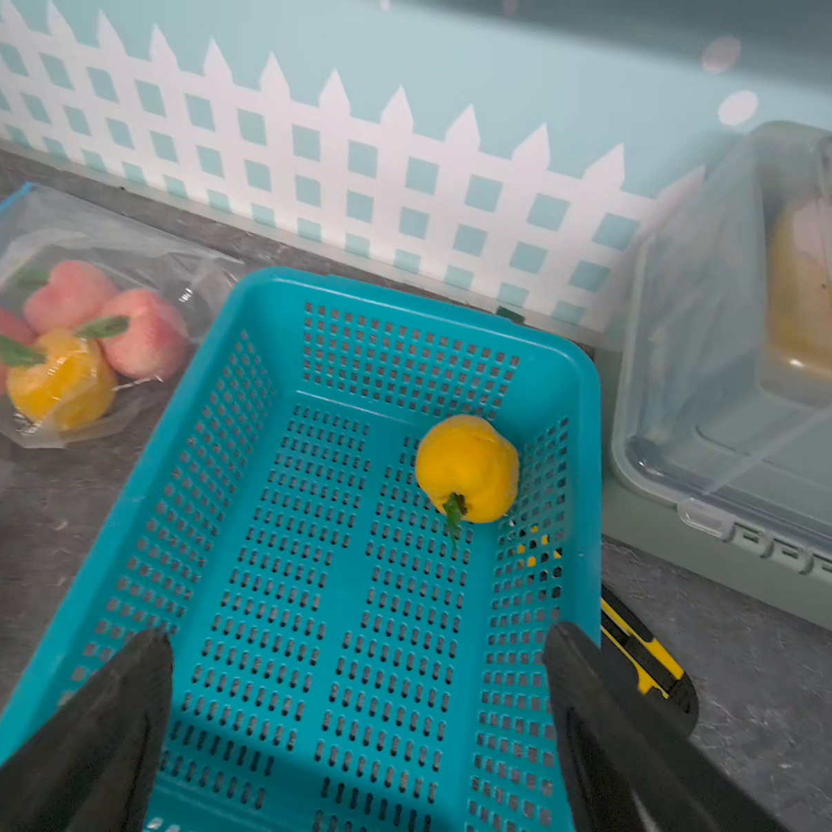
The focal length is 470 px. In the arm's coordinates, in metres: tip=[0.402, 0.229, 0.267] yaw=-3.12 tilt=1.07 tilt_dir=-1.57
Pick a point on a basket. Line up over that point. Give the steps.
Basket: pixel (332, 576)
Going straight down, the gripper lands at: (341, 724)
Error right in the picture: about -0.009 m
Error up in the picture: about 0.086 m
Picture right, in the arm's axes = (cos(yaw), sin(yaw)) = (cos(-3.12), sin(-3.12)) = (-1.000, -0.022)
Picture up, in the arm's axes = (-sin(yaw), cos(yaw)) = (0.022, -1.000)
Move = error right * picture right + error up * picture up = -0.009 * (-1.000, -0.022) + 0.086 * (0.022, -1.000) = (0.011, -0.086) m
Target = tip + move = (0.402, 0.229) + (0.011, -0.086) = (0.413, 0.143) m
Distance to move = sqrt(0.011^2 + (-0.086)^2) = 0.087 m
Lined up to begin with (within 0.02 m)? 0.087 >= 0.02, so no
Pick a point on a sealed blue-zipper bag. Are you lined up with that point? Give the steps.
Sealed blue-zipper bag: pixel (44, 338)
Going straight down, the gripper lands at: (341, 724)
Error right in the picture: about -0.241 m
Error up in the picture: about 0.233 m
Picture right, in the arm's axes = (cos(yaw), sin(yaw)) = (cos(-3.12), sin(-3.12)) = (-1.000, -0.022)
Picture up, in the arm's axes = (-sin(yaw), cos(yaw)) = (0.022, -1.000)
Move = error right * picture right + error up * picture up = -0.241 * (-1.000, -0.022) + 0.233 * (0.022, -1.000) = (0.246, -0.228) m
Target = tip + move = (0.402, 0.229) + (0.246, -0.228) = (0.648, 0.001) m
Distance to move = sqrt(0.246^2 + (-0.228)^2) = 0.335 m
Lined up (within 0.02 m)? 0.335 >= 0.02, so no
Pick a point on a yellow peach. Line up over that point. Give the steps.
Yellow peach: pixel (469, 465)
Going straight down, the gripper lands at: (341, 724)
Error right in the picture: about 0.085 m
Error up in the picture: about 0.140 m
Picture right, in the arm's axes = (cos(yaw), sin(yaw)) = (cos(-3.12), sin(-3.12)) = (-1.000, -0.022)
Picture up, in the arm's axes = (-sin(yaw), cos(yaw)) = (0.022, -1.000)
Move = error right * picture right + error up * picture up = 0.085 * (-1.000, -0.022) + 0.140 * (0.022, -1.000) = (-0.082, -0.142) m
Target = tip + move = (0.402, 0.229) + (-0.082, -0.142) = (0.320, 0.087) m
Distance to move = sqrt((-0.082)^2 + (-0.142)^2) = 0.164 m
Lined up to begin with (within 0.02 m)? 0.164 >= 0.02, so no
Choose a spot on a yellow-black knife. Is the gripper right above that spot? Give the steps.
Yellow-black knife: pixel (643, 656)
Going straight down, the gripper lands at: (341, 724)
Error right in the picture: about 0.202 m
Error up in the picture: about 0.038 m
Picture right, in the arm's axes = (cos(yaw), sin(yaw)) = (cos(-3.12), sin(-3.12)) = (-1.000, -0.022)
Picture up, in the arm's axes = (-sin(yaw), cos(yaw)) = (0.022, -1.000)
Move = error right * picture right + error up * picture up = 0.202 * (-1.000, -0.022) + 0.038 * (0.022, -1.000) = (-0.201, -0.042) m
Target = tip + move = (0.402, 0.229) + (-0.201, -0.042) = (0.201, 0.187) m
Distance to move = sqrt((-0.201)^2 + (-0.042)^2) = 0.205 m
Lined up (within 0.02 m)? 0.205 >= 0.02, so no
